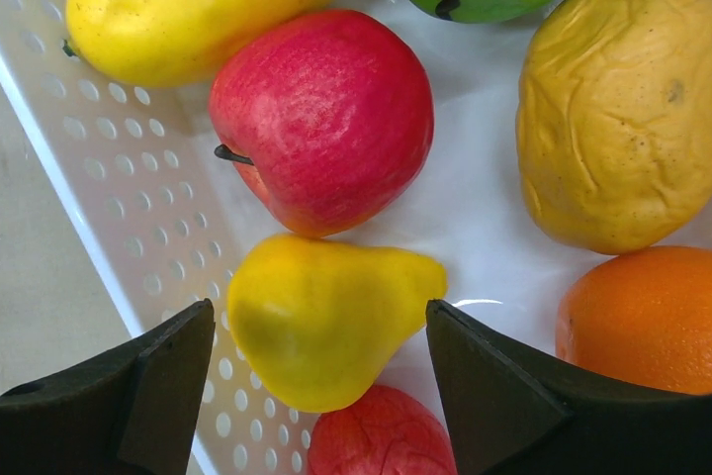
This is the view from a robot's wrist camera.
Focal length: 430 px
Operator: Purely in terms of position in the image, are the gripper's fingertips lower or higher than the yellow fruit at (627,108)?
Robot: lower
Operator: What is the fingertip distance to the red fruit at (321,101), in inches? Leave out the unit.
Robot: 2.8
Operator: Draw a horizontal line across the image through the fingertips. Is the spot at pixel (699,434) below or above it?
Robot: below
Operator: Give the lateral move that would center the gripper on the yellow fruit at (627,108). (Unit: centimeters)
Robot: right 8.3
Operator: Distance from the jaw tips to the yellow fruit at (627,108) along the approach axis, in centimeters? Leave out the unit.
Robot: 2.1
